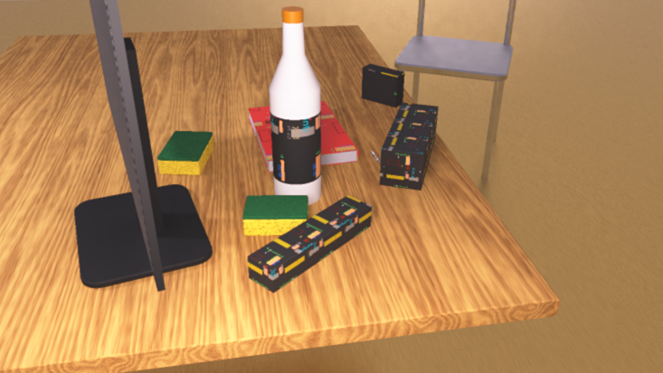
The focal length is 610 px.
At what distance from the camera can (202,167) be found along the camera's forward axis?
105.7cm

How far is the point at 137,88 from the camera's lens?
0.769 meters

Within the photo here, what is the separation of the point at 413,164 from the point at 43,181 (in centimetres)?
61.2

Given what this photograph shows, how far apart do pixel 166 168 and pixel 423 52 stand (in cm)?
164.1

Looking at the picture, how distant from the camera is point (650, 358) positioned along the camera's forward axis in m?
1.632

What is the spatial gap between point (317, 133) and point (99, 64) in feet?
2.829

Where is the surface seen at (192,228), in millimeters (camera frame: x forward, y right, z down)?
(892, -202, 60)

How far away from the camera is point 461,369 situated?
5.260 ft

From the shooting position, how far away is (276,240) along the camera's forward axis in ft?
2.682

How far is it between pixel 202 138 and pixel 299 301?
1.455ft

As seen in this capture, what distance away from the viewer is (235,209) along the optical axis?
95.3 cm

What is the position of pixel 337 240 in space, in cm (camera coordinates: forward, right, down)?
(85.5, 0.9, 7.6)

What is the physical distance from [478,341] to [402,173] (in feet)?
2.888

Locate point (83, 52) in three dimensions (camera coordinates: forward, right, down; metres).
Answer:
(1.613, -0.649, -0.351)

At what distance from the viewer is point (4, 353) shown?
69.7cm

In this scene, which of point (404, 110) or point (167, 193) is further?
point (404, 110)

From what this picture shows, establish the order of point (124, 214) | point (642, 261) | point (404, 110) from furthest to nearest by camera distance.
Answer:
point (642, 261) → point (404, 110) → point (124, 214)

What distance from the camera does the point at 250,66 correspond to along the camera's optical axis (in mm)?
1532

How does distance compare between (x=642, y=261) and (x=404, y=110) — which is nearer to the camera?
(x=404, y=110)

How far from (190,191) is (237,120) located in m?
0.284

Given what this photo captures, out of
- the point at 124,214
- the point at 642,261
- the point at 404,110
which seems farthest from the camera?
the point at 642,261

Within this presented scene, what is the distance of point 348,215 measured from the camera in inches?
34.28
